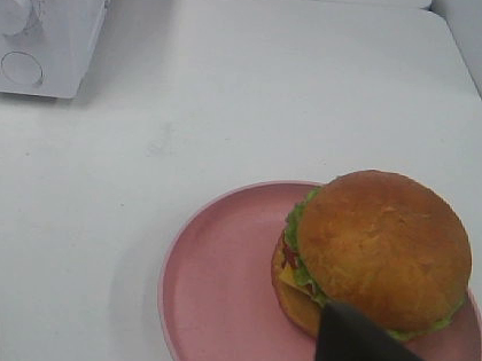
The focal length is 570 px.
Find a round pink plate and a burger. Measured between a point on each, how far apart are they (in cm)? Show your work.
Round pink plate: at (224, 314), depth: about 39.7 cm
Burger: at (379, 242), depth: about 33.2 cm
Offset across the image: about 9.9 cm
Depth offset = 39.7 - 33.2 = 6.5 cm
Straight-line distance = sqrt(offset across the image^2 + depth offset^2) = sqrt(9.9^2 + 6.5^2) = 11.8 cm
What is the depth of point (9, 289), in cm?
41.1
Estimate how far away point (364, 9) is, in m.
0.662
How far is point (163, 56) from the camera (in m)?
0.593
